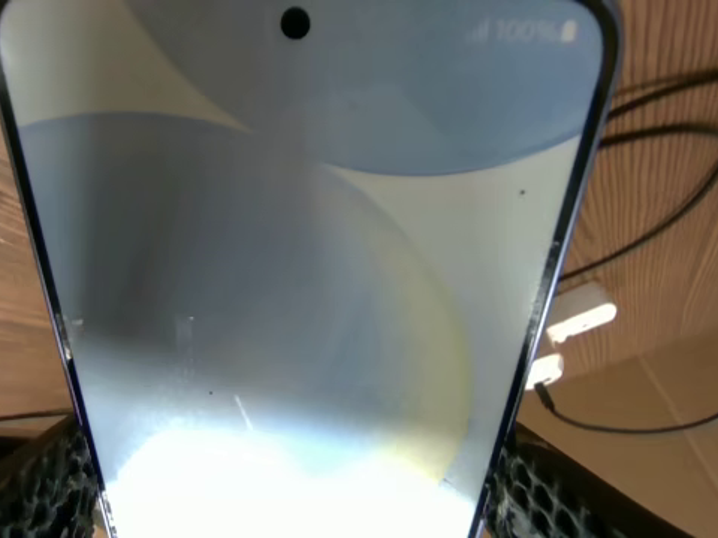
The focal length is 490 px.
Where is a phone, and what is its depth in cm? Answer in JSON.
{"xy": [302, 162], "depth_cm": 6.4}
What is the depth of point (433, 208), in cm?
6.6
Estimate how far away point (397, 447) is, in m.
0.09
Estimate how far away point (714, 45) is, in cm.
20.9
